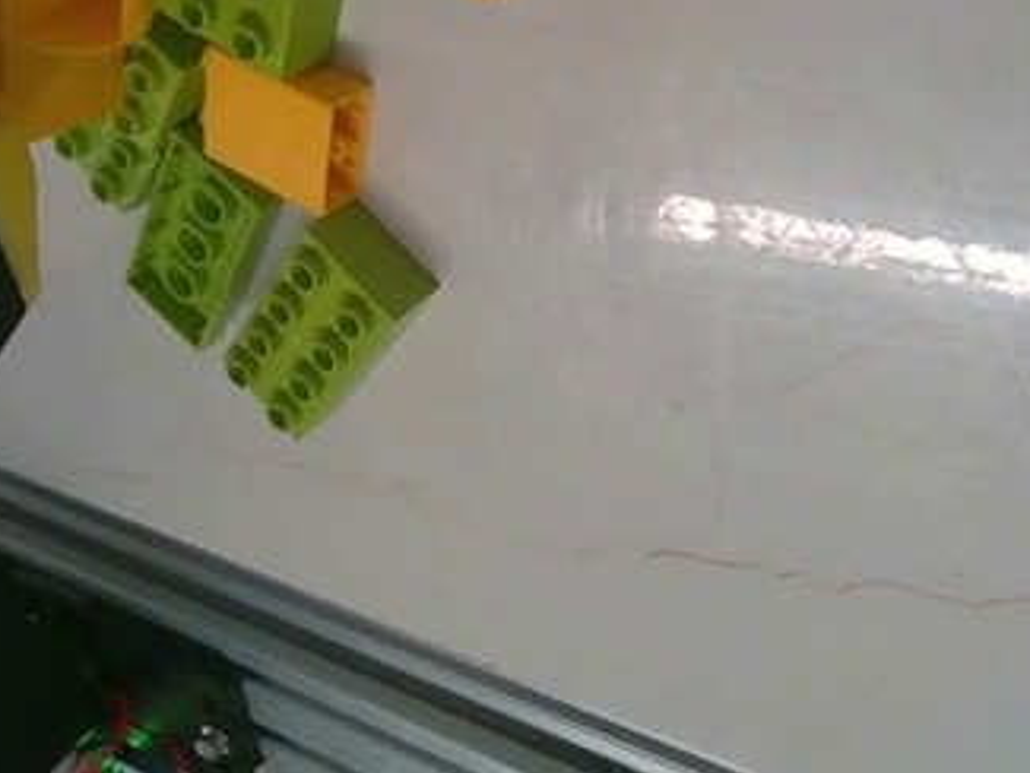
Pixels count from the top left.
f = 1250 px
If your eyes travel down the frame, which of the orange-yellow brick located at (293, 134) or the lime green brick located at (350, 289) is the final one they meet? The lime green brick.
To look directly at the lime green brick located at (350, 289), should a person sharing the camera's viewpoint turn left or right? Left.
